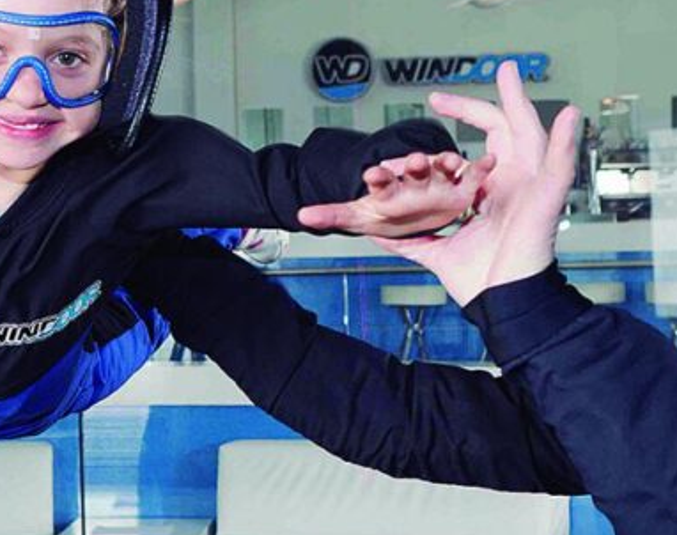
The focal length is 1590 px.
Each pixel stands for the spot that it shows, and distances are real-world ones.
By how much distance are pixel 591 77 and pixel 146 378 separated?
5.23 ft

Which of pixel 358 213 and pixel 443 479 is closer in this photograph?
pixel 358 213

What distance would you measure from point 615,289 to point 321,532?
1.12m

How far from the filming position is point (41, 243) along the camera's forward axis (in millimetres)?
1730

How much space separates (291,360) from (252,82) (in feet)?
10.1

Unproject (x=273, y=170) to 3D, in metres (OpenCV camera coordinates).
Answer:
(-0.07, -0.10, 1.72)

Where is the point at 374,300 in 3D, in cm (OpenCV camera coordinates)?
(11, 10, 477)

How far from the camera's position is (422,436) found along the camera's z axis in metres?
1.87

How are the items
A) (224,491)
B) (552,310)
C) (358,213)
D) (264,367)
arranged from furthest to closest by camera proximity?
(224,491), (264,367), (358,213), (552,310)

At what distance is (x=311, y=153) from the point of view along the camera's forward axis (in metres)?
1.70

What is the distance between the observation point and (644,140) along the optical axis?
15.8 ft

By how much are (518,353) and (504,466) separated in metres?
0.77

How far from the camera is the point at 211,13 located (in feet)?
16.0

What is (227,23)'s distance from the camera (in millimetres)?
4885

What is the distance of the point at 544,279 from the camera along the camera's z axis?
1.16 metres

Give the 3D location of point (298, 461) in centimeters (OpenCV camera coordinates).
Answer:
(-12, 56, 458)

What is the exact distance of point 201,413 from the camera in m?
4.75

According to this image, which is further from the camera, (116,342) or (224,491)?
(224,491)

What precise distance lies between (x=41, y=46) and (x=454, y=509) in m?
3.02

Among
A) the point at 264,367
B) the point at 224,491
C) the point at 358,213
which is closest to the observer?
the point at 358,213

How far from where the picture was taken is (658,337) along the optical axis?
3.84 ft

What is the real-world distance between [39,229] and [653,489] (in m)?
0.84

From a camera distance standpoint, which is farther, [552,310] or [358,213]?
[358,213]
